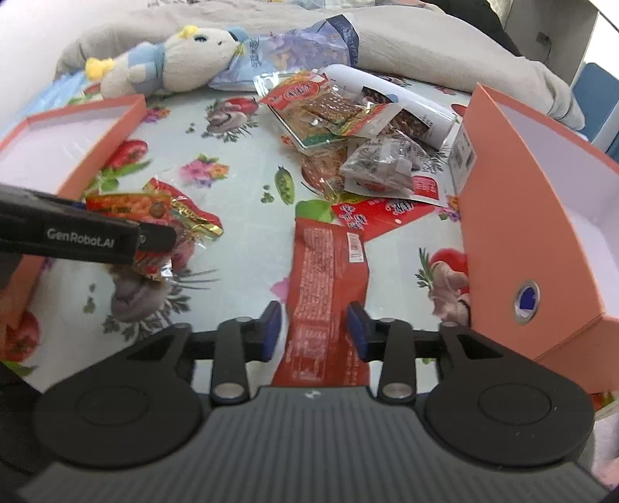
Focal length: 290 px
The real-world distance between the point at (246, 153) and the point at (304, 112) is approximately 0.08 m.
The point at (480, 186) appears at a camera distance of 0.23 m.
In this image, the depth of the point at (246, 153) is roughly 0.31 m.
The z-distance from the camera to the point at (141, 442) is 0.04 m.
